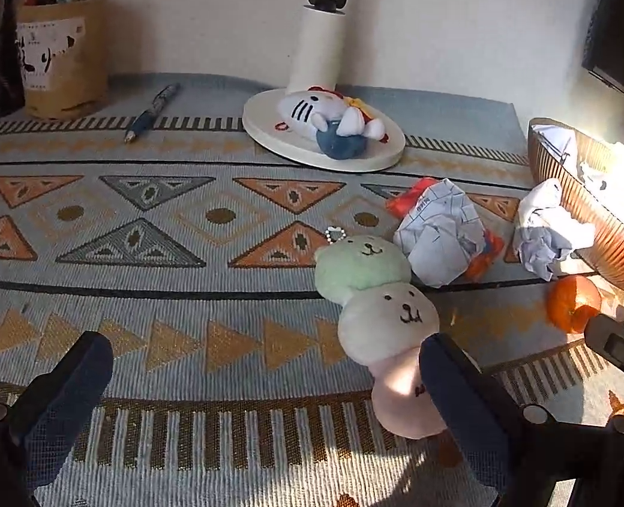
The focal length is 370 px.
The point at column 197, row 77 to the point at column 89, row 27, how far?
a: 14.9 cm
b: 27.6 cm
a

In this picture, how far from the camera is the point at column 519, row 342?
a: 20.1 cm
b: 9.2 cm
a

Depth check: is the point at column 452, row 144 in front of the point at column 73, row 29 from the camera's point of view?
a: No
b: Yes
a

